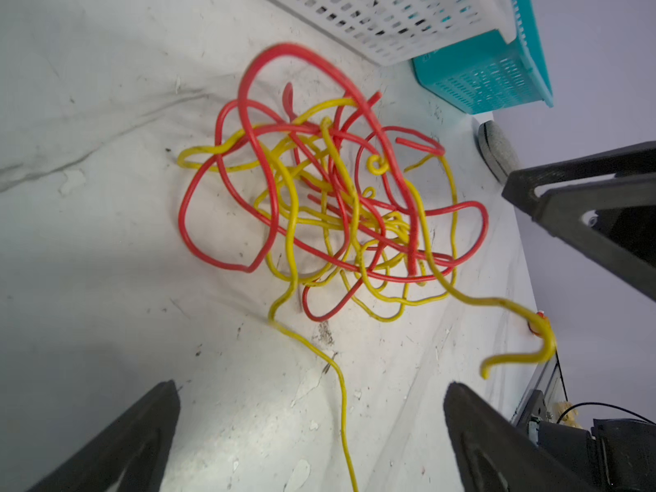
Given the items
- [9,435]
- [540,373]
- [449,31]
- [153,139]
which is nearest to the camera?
[9,435]

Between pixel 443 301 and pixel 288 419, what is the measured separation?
0.681 feet

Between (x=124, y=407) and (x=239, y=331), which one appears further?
(x=239, y=331)

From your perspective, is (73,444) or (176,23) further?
(176,23)

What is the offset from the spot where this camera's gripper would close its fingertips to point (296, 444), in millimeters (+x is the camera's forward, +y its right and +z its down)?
(52, -12, 48)

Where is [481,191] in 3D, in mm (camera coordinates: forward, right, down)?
(460, 247, -82)

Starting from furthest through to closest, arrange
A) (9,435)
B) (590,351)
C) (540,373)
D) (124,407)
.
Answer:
(590,351) → (540,373) → (124,407) → (9,435)

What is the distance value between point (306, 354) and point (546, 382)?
0.59 meters

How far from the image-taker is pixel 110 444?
0.06 metres

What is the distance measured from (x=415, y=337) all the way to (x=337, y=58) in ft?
0.76

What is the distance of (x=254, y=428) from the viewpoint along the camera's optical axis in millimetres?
132

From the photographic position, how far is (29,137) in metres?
0.09

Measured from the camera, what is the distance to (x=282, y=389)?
0.15 m

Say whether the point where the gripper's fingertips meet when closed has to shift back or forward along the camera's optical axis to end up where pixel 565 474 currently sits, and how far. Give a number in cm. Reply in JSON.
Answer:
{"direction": "back", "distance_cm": 2.9}

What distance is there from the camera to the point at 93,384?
3.71 inches

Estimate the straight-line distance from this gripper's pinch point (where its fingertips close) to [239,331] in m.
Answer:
0.06

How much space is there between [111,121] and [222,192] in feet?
0.17

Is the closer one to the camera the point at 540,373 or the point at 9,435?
the point at 9,435

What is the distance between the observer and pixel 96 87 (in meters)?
0.11

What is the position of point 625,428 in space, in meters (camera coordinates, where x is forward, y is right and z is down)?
(0.338, 0.342, 0.196)

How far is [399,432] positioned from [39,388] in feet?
0.68

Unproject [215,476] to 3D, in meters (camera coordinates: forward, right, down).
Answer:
(0.117, -0.048, 0.092)

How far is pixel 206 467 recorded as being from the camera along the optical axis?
0.12 meters

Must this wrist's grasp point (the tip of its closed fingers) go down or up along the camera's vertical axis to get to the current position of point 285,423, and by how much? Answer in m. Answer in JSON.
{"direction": "down", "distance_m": 0.037}

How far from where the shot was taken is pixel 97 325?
3.84 inches

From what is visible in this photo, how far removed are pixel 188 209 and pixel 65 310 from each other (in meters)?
0.06

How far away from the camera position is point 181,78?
135 millimetres
